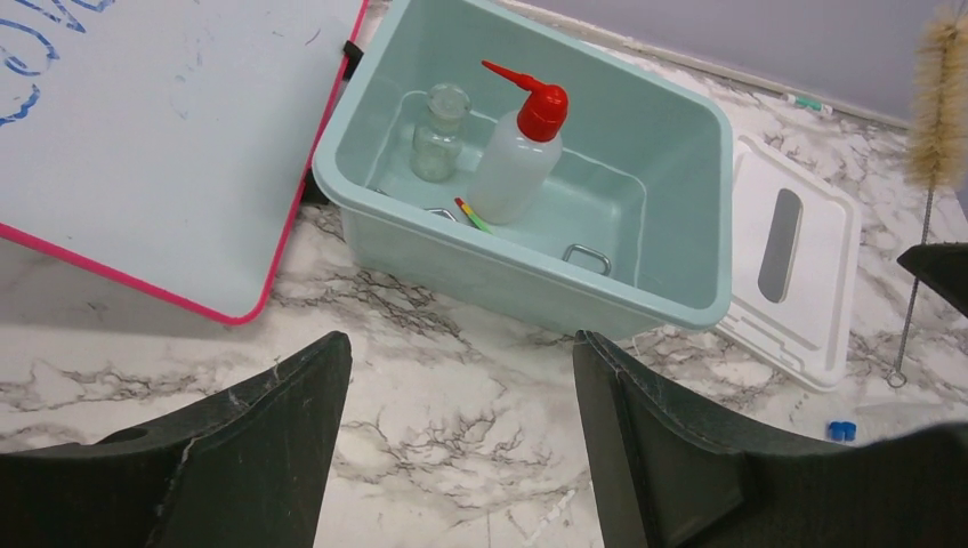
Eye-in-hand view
Operator: Using the wrist camera's axes, express the position of the teal bin at (630, 211) relative to the wiry brush at (938, 128) as left/right, up/down and forward/back distances. Give it in inches. Use signs: + is right and up and forward. Answer in JSON.
Robot: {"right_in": -3.7, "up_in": -0.4, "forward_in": 9.6}
Operator: Is moving left what the red nozzle must do to come in line with the stationary gripper? Answer in JSON.
Robot: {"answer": true}
Operator: Quick one: in the image, is the red nozzle down or up from the teal bin at (630, 211)? Answer in JSON.
Robot: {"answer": "up"}
